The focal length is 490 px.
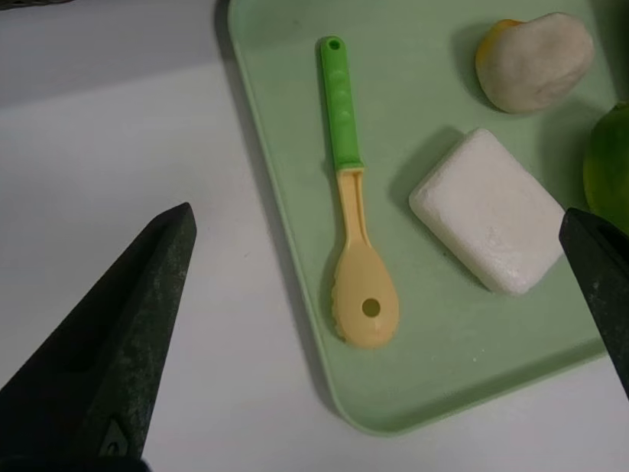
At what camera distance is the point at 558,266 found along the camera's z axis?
299 mm

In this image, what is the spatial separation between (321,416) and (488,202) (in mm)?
150

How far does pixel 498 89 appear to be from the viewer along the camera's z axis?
0.276 meters

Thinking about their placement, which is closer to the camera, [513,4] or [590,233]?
[590,233]

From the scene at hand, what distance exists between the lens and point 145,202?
0.266 metres

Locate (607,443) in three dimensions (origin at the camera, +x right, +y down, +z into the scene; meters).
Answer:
(0.186, 0.131, 0.301)

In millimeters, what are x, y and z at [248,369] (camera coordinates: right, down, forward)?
(-35, 72, 270)

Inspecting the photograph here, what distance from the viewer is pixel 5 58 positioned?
259 mm

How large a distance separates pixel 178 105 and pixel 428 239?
0.159 m

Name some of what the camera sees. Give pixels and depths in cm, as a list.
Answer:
- spoon [349,202]: 27.4 cm

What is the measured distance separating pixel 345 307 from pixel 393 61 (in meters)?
0.146

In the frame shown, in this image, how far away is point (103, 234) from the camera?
0.860 feet

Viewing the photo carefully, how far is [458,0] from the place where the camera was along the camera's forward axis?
297 mm

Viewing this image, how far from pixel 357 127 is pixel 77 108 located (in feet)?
0.493

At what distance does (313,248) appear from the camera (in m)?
0.276

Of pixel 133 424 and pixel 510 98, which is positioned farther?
pixel 510 98

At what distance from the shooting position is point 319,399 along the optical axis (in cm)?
27.5
